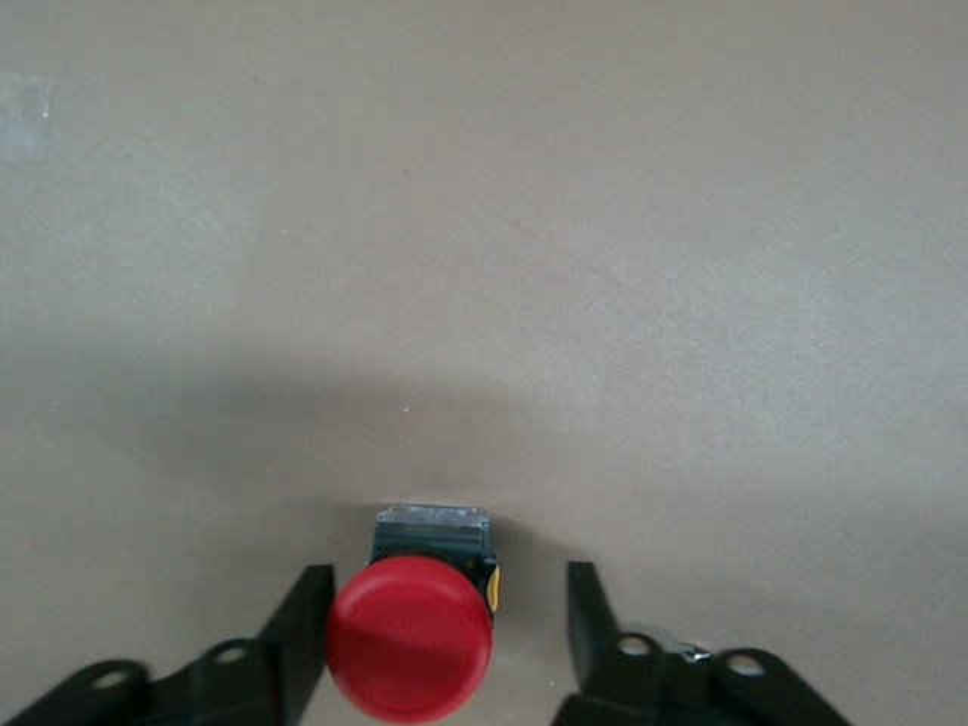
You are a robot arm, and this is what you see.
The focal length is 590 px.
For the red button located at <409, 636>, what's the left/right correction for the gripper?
left by 0.9 centimeters

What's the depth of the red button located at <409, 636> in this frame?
14.1 centimeters

